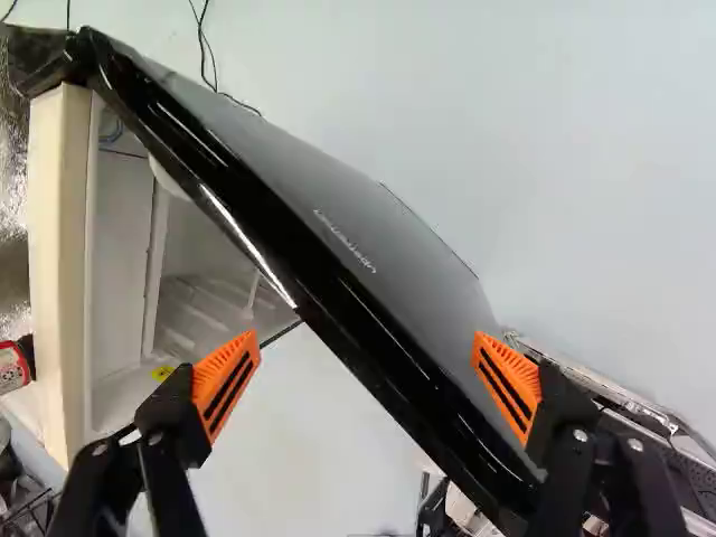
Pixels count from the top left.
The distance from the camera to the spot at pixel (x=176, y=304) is 25 in.
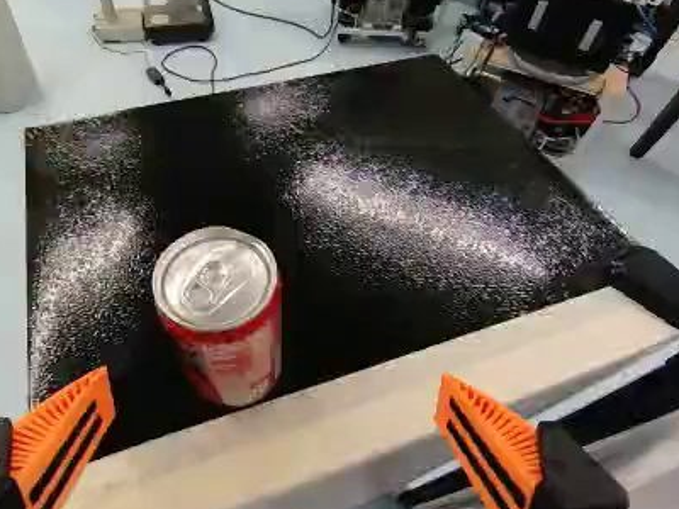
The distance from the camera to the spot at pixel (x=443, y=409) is 7 in.
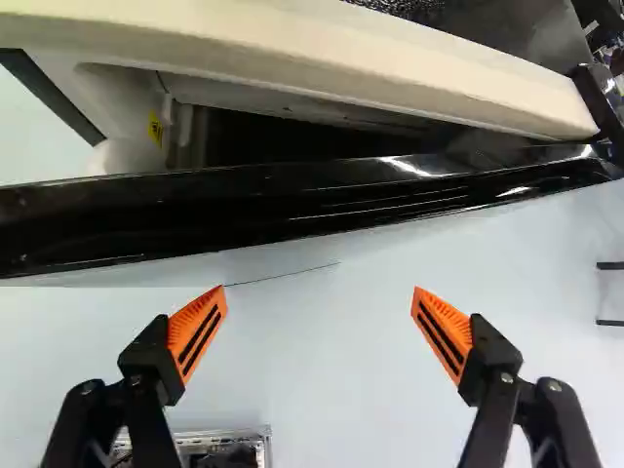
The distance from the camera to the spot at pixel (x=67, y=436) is 3 in.
